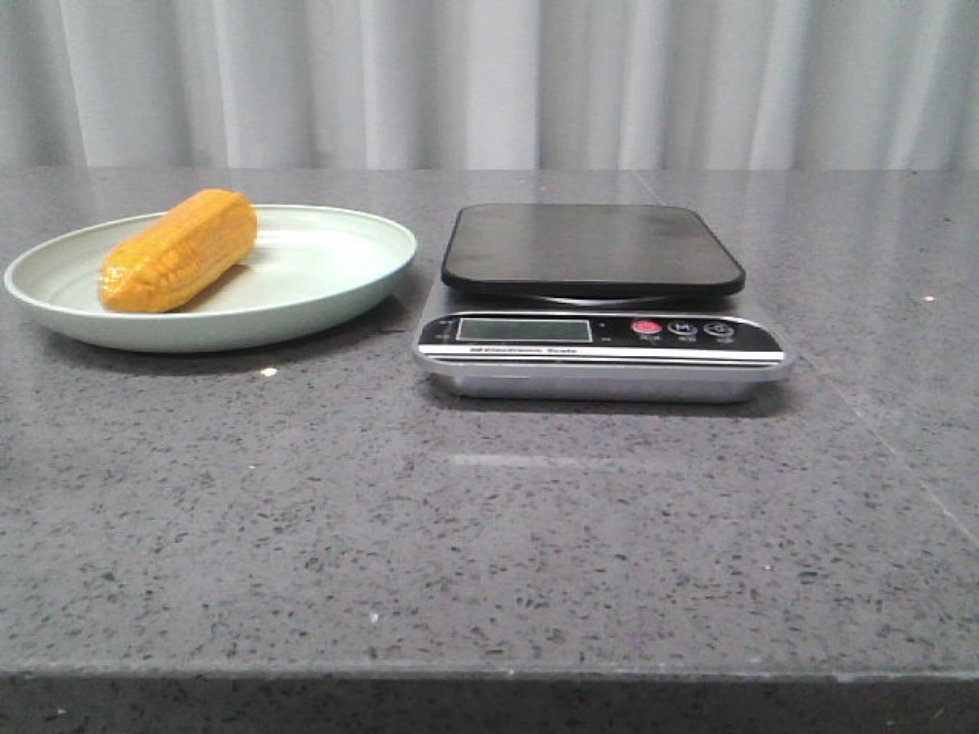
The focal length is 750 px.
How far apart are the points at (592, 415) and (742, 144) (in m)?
0.617
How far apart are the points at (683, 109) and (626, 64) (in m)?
0.095
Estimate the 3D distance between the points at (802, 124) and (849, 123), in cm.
4.8
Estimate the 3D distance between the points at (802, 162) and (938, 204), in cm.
15.9
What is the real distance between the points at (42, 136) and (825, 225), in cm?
86.4
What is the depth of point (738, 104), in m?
0.796
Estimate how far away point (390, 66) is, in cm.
73.1
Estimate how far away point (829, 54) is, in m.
0.795
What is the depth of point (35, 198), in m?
0.808
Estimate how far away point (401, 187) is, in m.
0.776
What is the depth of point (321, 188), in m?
0.851
